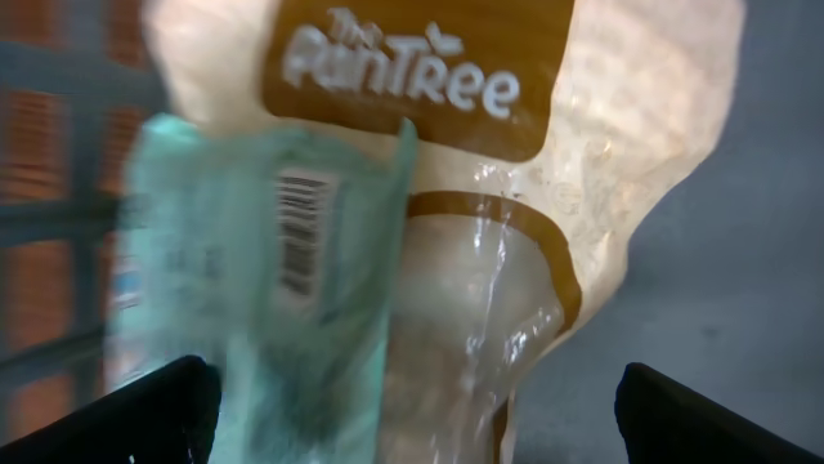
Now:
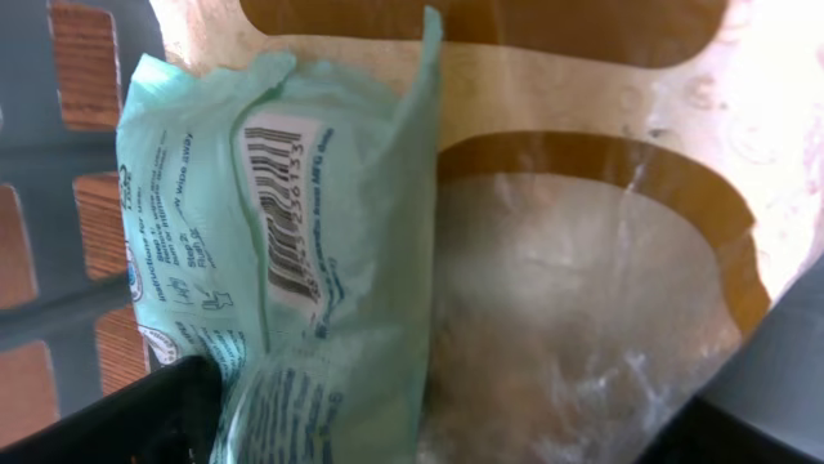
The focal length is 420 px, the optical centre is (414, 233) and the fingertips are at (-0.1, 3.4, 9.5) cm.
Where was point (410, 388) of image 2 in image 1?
[377, 355]
